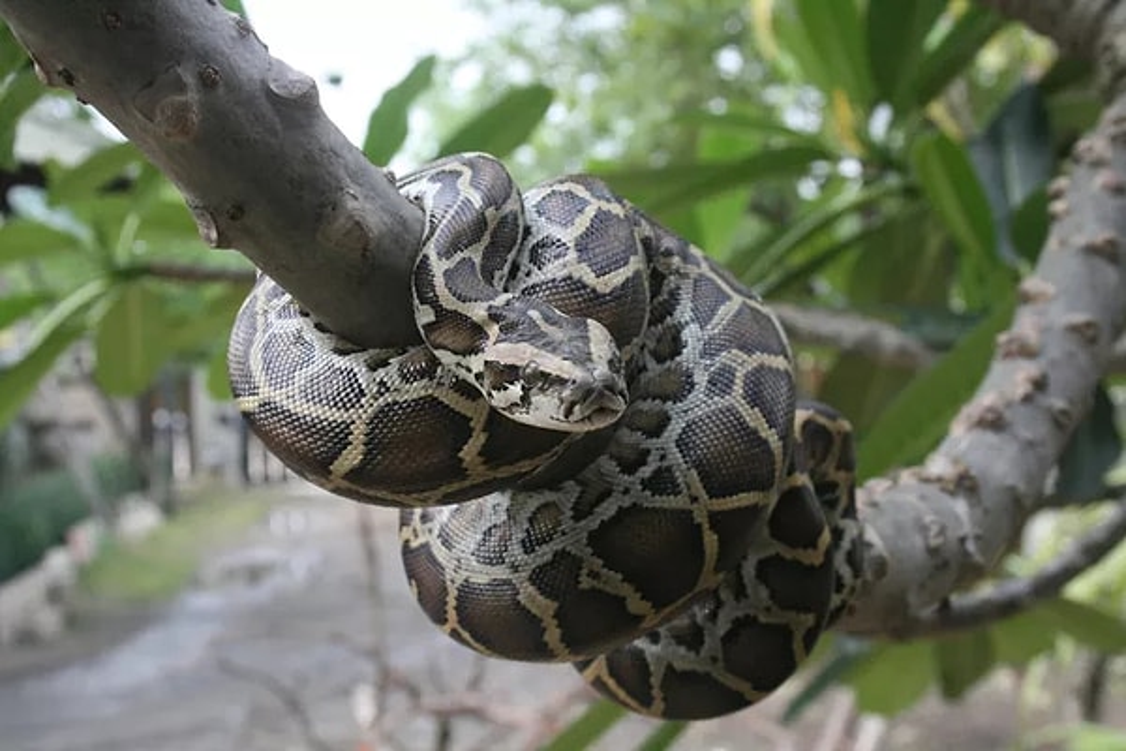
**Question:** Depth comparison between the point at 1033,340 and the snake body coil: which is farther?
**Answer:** the point at 1033,340

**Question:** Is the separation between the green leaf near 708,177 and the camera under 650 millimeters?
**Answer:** nope

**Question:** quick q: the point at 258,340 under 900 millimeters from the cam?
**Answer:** yep

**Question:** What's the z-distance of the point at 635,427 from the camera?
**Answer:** 709 millimeters

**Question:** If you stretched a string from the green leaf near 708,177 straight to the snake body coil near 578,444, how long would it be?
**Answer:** 474 millimeters

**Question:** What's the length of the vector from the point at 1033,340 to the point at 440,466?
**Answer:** 419 millimeters

